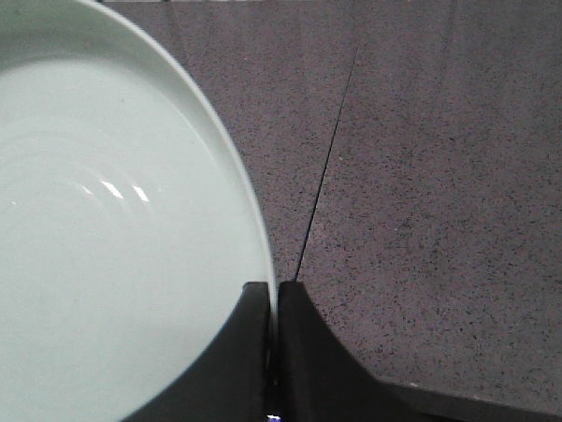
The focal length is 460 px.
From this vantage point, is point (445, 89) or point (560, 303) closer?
point (560, 303)

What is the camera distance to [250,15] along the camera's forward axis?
0.759 metres

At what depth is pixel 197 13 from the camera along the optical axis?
790 millimetres

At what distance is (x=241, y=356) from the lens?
0.268 feet

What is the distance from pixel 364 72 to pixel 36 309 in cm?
52.7

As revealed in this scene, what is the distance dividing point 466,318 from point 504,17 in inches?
20.05

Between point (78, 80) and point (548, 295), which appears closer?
point (78, 80)

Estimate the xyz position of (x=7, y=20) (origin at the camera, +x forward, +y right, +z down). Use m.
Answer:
(0.139, -0.083, -0.058)

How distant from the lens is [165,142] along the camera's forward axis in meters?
0.146

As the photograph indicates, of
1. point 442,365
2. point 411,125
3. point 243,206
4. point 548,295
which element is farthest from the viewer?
point 411,125

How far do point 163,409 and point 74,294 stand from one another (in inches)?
3.88

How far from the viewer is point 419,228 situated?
407 mm

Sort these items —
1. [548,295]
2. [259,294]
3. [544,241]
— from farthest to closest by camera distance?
1. [544,241]
2. [548,295]
3. [259,294]

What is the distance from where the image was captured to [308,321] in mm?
95

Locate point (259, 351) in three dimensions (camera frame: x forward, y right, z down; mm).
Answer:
(84, -4, 25)

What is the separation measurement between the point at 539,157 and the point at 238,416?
0.473m

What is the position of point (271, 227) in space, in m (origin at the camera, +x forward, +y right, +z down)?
(0.426, -0.009, 0.015)

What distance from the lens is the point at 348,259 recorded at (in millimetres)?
393

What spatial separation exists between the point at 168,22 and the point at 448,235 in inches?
23.77

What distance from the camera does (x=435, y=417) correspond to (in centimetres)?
32.2

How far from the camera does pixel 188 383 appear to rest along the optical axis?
0.239 feet

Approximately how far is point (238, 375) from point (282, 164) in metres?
0.418

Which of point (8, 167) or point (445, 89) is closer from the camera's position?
point (8, 167)
